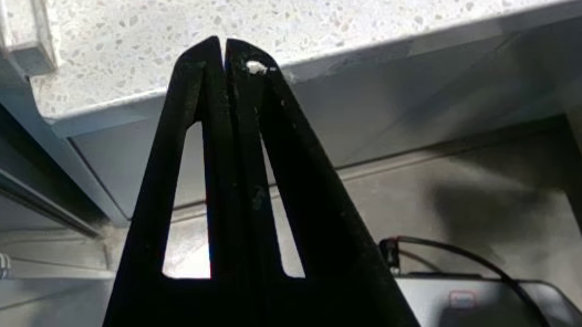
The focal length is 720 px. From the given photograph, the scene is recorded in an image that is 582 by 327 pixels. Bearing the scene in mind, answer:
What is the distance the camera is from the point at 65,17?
333 millimetres

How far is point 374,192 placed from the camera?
127.8 cm

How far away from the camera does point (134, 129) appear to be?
15.52 inches

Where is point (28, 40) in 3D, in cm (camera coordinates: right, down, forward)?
(-11.0, -5.2, 28.9)

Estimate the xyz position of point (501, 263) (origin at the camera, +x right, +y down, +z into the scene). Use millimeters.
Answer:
(345, 162, 1289)

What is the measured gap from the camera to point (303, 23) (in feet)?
1.150

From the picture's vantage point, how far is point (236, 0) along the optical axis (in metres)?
0.347

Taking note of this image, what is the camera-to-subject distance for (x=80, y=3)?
1.099 ft

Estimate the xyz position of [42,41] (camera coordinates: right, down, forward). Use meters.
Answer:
(-0.108, -0.053, 0.302)

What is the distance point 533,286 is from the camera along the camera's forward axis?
103.8cm

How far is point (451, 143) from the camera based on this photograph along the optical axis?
51.49 inches

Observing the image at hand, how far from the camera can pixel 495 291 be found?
1.019 meters
